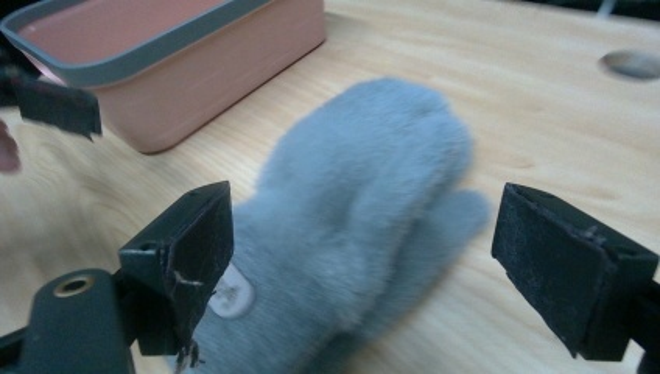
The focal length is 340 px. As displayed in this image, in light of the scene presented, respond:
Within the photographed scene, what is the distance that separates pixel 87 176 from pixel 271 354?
239 millimetres

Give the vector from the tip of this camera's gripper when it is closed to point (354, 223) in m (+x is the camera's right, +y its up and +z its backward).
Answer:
(0.004, -0.013, -0.068)

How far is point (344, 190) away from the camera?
187 millimetres

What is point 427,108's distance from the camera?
0.677 ft

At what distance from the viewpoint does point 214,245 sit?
0.275 ft

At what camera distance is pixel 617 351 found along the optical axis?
2.56 inches

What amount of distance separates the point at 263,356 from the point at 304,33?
0.314m

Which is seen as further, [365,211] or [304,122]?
[304,122]

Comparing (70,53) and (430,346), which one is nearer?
(430,346)

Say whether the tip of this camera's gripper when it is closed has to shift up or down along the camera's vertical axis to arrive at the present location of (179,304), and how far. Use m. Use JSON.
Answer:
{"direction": "down", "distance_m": 0.017}

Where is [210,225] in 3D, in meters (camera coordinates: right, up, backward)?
(-0.029, -0.009, -0.081)

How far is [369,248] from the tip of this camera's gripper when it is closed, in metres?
0.069

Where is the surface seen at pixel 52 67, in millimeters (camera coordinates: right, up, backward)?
(-194, 83, -235)

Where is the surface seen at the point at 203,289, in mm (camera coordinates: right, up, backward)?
(-30, -24, -79)

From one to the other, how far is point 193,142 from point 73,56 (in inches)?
7.44

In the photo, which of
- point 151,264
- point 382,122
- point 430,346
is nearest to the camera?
point 151,264

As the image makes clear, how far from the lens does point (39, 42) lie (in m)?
0.330

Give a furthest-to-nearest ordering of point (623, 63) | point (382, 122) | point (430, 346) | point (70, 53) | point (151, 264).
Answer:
point (70, 53) > point (623, 63) > point (382, 122) > point (430, 346) > point (151, 264)

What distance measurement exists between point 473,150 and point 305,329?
0.181 meters

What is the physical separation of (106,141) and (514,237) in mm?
346

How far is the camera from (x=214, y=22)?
0.265 meters

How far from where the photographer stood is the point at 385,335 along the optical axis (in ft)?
0.580

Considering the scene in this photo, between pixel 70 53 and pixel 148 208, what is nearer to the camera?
pixel 148 208

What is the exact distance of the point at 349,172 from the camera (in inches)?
7.45

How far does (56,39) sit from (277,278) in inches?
14.26

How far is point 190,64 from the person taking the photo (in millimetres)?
270

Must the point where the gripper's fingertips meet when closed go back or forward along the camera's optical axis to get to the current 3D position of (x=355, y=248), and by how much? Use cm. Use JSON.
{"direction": "forward", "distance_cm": 6.3}
